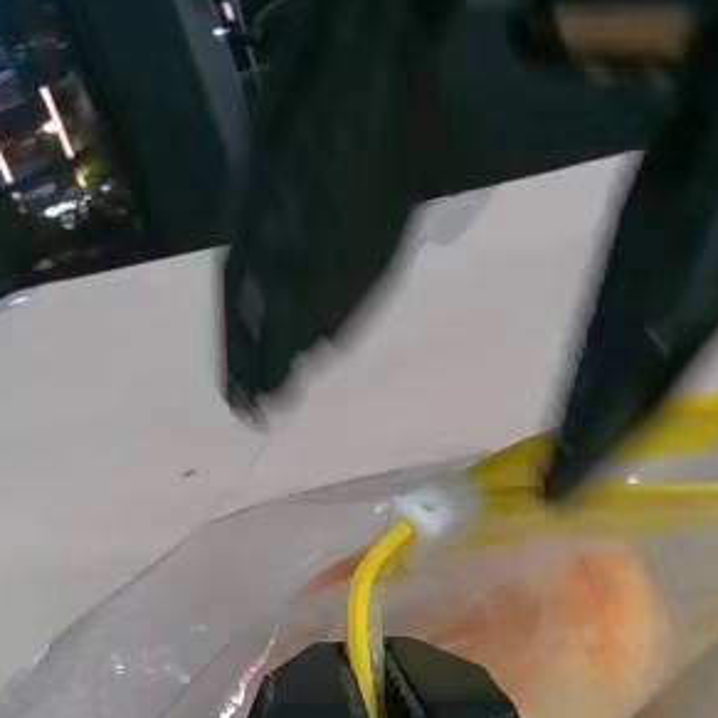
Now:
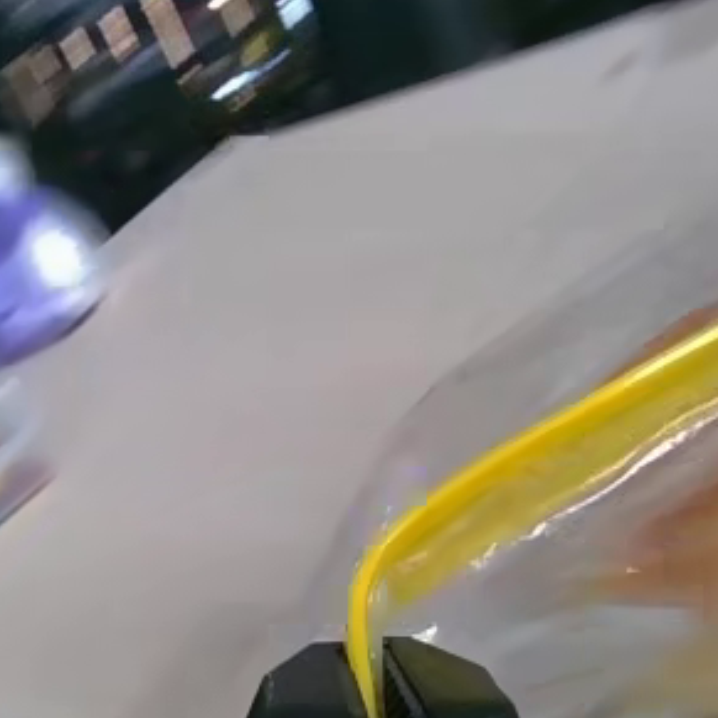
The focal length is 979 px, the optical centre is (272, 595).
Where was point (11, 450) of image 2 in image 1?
out of view
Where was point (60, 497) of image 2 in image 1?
out of view
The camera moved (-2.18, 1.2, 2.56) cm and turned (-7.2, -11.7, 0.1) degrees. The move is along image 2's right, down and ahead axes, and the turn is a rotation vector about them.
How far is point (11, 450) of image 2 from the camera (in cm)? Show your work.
Same point in image 1: out of view, so can't triangulate
Estimated depth ≈ 38.3 cm
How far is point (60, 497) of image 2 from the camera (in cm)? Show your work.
Same point in image 1: out of view, so can't triangulate
Estimated depth ≈ 36.4 cm
